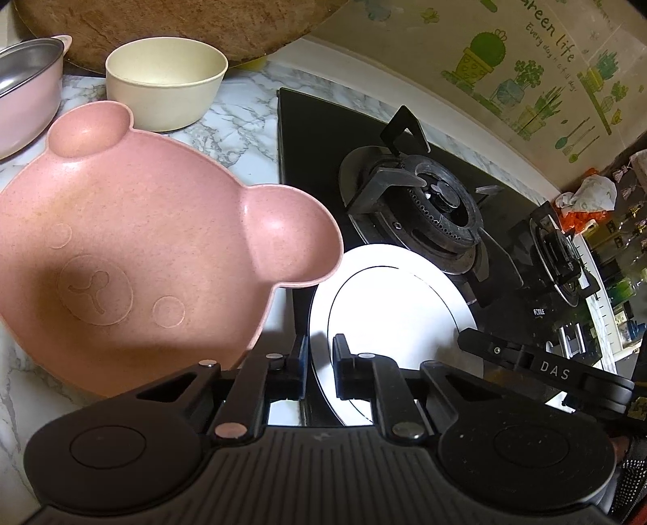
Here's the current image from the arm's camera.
What's the camera-distance offset of point (325, 271) beyond point (86, 352)? Roughly is fine. Say it as you would aloud. Answer: six centimetres
